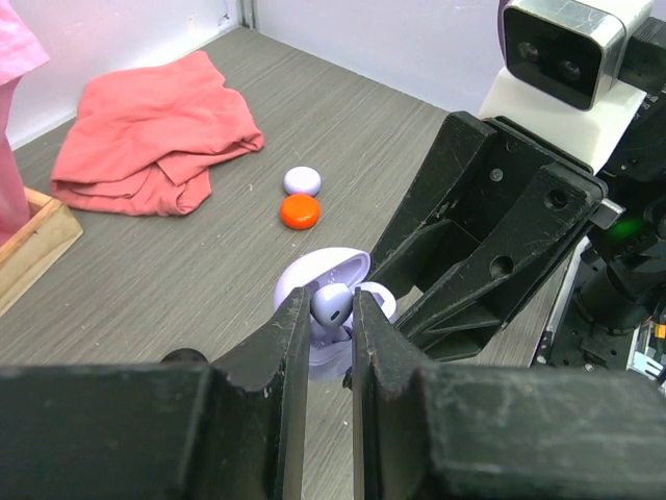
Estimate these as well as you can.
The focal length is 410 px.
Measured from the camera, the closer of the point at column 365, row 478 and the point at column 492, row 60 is the point at column 365, row 478.
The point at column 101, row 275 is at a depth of 45.0 centimeters.
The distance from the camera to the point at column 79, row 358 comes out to 39.6 centimeters.
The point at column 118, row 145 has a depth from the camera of 54.8 centimeters.
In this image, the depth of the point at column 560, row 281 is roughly 48.4 centimeters.
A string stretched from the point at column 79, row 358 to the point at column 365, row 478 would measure 41.4 centimeters.
